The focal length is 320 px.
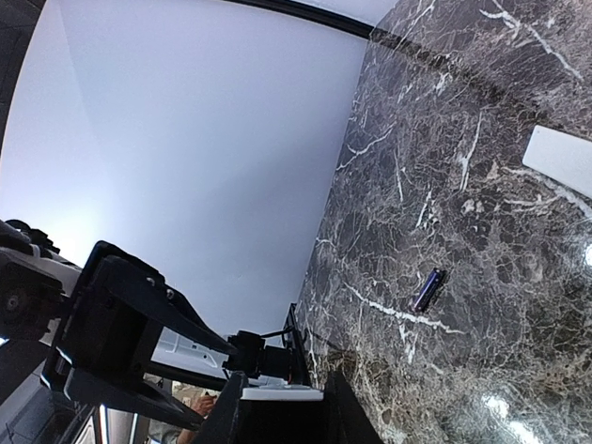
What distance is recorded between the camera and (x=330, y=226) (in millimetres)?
636

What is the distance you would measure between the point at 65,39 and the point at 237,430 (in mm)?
981

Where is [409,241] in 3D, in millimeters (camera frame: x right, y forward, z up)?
(116, 317, -20)

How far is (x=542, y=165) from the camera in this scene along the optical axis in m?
0.158

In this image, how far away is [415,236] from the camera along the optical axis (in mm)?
306

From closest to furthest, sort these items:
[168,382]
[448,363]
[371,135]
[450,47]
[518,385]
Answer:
[518,385]
[448,363]
[450,47]
[371,135]
[168,382]

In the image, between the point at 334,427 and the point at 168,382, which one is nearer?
the point at 334,427

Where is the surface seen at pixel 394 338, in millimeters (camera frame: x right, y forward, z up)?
(97, 293, -114)

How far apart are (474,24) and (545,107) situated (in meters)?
0.154

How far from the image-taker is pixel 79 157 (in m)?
0.683

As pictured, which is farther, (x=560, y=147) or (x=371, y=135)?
(x=371, y=135)

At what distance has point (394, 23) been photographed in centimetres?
50.3

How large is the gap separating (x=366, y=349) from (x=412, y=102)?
0.307 metres

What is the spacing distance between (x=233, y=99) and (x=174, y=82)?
15.3 centimetres

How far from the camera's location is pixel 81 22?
0.613 m

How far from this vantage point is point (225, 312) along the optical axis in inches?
31.36

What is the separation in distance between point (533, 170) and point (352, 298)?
11.86 inches

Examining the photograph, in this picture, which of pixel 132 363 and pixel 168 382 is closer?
pixel 132 363

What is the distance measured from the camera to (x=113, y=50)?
0.645m

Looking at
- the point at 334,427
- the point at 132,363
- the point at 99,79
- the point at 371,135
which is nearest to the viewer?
the point at 334,427

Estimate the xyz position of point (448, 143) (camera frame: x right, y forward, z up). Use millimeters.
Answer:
(147, 280, 75)

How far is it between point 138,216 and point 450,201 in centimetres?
70.2

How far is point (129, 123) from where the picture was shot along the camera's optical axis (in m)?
0.686
